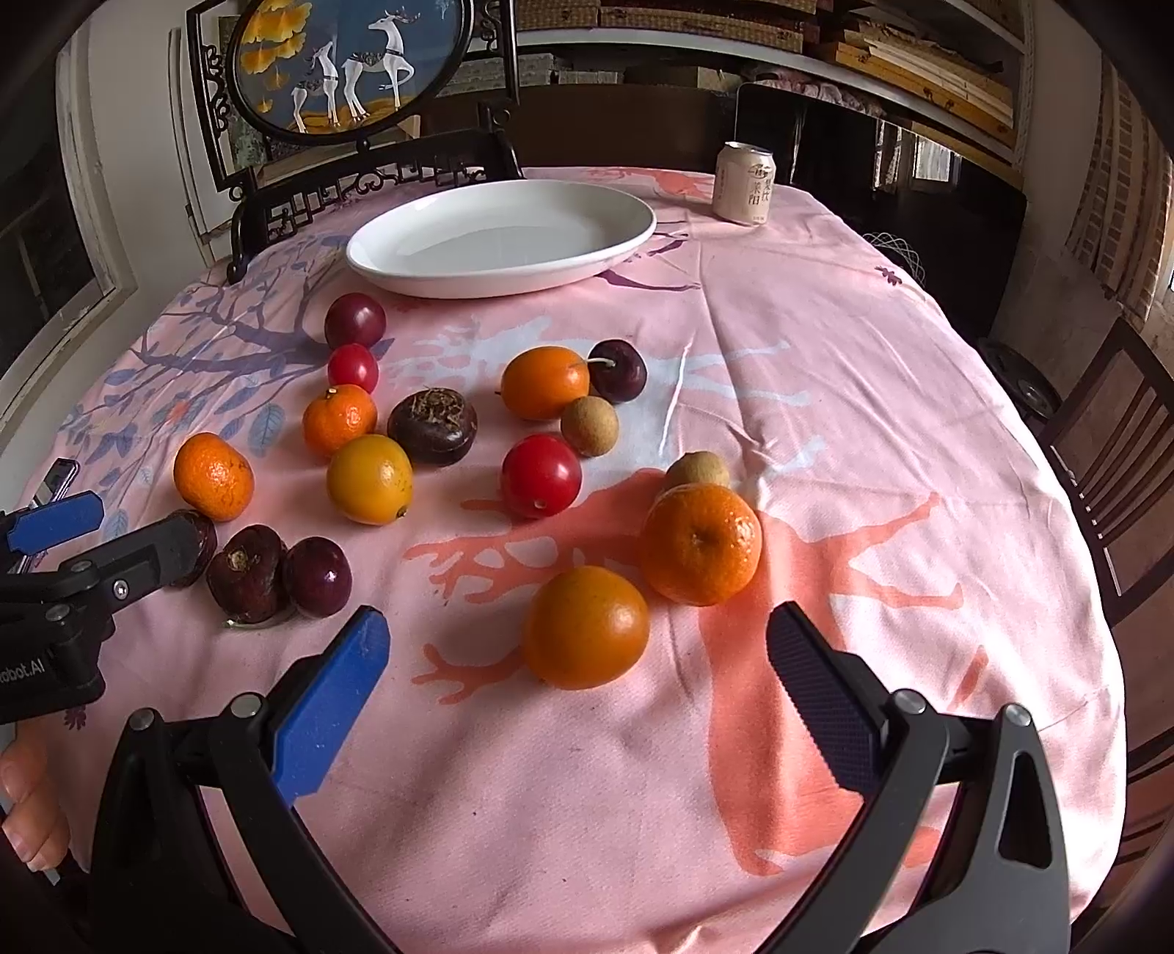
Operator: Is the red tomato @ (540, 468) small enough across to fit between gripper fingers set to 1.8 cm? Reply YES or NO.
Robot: NO.
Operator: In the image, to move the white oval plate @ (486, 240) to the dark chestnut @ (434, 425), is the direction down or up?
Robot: Down.
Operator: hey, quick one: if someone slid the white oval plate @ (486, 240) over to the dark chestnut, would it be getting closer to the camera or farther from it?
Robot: Closer.
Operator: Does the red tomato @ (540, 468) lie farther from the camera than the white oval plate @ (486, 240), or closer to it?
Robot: Closer.
